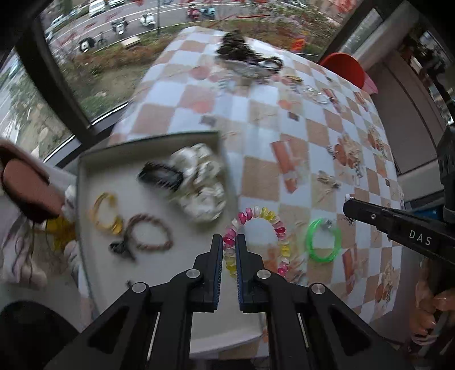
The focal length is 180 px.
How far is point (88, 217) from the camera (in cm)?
18.9
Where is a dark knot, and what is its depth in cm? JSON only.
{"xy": [151, 232], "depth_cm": 21.0}
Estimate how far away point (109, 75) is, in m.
1.12
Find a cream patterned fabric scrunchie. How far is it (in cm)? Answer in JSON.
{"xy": [202, 182], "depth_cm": 21.3}
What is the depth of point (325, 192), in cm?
29.3
